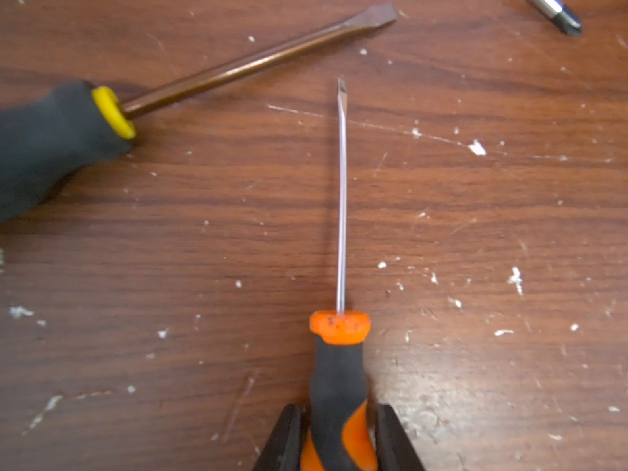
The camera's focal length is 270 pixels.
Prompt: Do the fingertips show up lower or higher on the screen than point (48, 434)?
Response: In the picture, the fingertips appear higher than point (48, 434).

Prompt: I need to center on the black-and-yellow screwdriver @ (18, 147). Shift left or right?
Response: Left, as far as I can tell.

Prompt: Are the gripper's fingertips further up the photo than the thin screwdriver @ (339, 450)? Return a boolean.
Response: True.

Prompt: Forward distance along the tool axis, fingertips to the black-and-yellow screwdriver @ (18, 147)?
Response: Looks like 0.012 m.

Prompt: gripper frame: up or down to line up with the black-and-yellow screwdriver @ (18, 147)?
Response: Go up.

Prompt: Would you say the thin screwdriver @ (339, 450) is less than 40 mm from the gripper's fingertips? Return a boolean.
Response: true

